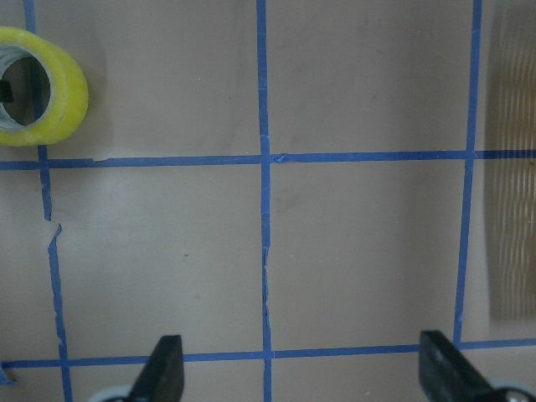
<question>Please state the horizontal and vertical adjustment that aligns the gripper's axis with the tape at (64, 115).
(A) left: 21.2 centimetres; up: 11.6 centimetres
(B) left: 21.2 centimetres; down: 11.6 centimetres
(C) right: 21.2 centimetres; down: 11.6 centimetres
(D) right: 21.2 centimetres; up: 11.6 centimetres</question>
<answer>(A) left: 21.2 centimetres; up: 11.6 centimetres</answer>
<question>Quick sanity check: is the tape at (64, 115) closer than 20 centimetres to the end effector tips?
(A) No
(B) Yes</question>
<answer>(A) No</answer>
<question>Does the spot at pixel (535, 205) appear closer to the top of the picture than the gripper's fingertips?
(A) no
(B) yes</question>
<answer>(B) yes</answer>
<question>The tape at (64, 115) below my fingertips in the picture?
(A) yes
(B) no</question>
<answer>(B) no</answer>
